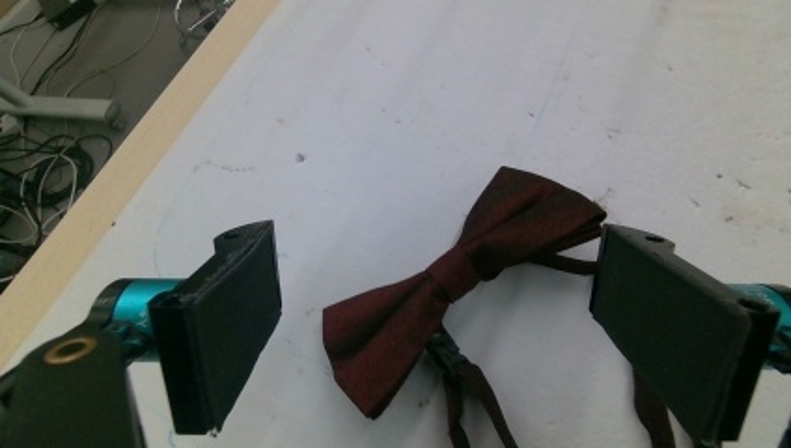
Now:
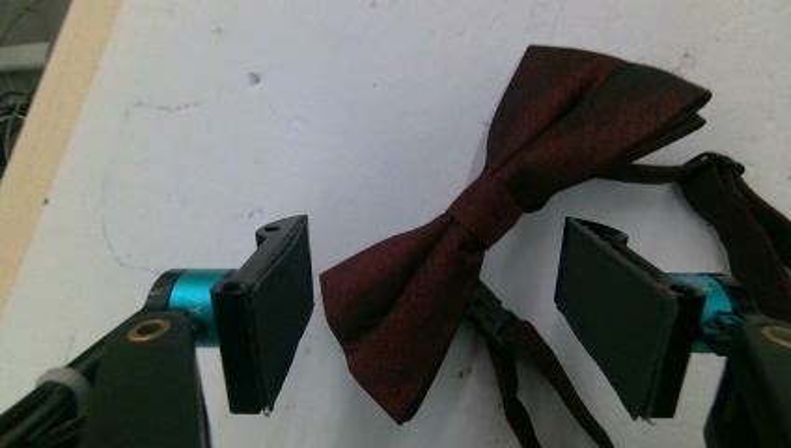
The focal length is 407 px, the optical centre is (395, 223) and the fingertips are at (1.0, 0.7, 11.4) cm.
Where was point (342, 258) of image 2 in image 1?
[342, 298]
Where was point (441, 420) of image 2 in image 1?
[400, 440]
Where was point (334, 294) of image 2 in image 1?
[333, 323]
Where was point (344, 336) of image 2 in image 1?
[334, 356]
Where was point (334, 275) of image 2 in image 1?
[334, 310]
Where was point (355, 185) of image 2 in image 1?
[362, 246]
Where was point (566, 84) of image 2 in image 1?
[521, 195]
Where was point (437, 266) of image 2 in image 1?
[413, 305]
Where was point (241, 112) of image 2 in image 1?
[285, 181]
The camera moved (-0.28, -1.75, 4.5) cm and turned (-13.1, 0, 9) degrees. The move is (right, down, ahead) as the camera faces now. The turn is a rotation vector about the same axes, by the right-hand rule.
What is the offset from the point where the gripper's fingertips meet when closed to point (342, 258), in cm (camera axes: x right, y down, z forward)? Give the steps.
Same point in image 1: (342, 298)
Lens distortion: small
Corrected for the turn = (342, 298) rotated by (13.1, 0, -9) degrees = (348, 212)
Parallax in y = 212 − 258 = -46 px
Pixels from centre = 212 − 223 = -11 px
Depth = (focal length × move down − pixels from centre × move ahead) / parallax = (407 × (-1.75) − (-11) × 4.5) / (-46) = (-712.25 − (-49.5)) / (-46) = -662.75 / (-46) = 14.4 cm
Right of the camera = (x − centre x) × depth / focal length = (342 − 395) × 14.4 / 407 = -1.9 cm
Down from the camera = (y − centre y) × depth / focal length = (258 − 223) × 14.4 / 407 = 1.2 cm
Offset = (right, down, depth) − fingertips = (-1.9, 1.2, 14.4) − (1.0, 0.7, 11.4) = (-2.9, 0.5, 3.0) cm
If I closed now, would that point be between the fingertips? no
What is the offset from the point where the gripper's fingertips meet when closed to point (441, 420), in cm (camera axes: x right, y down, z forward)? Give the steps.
Same point in image 1: (400, 440)
Lens distortion: small
Corrected for the turn = (400, 440) rotated by (13.1, 0, -9) degrees = (424, 329)
Parallax in y = 329 − 420 = -91 px
Pixels from centre = 329 − 223 = 106 px
Depth = (focal length × move down − pixels from centre × move ahead) / parallax = (407 × (-1.75) − 106 × 4.5) / (-91) = (-712.25 − 477) / (-91) = -1189.25 / (-91) = 13.1 cm
Right of the camera = (x − centre x) × depth / focal length = (441 − 395) × 13.1 / 407 = 1.5 cm
Down from the camera = (y − centre y) × depth / focal length = (420 − 223) × 13.1 / 407 = 6.3 cm
Offset = (right, down, depth) − fingertips = (1.5, 6.3, 13.1) − (1.0, 0.7, 11.4) = (0.5, 5.6, 1.7) cm
If I closed now, would that point be between the fingertips? no
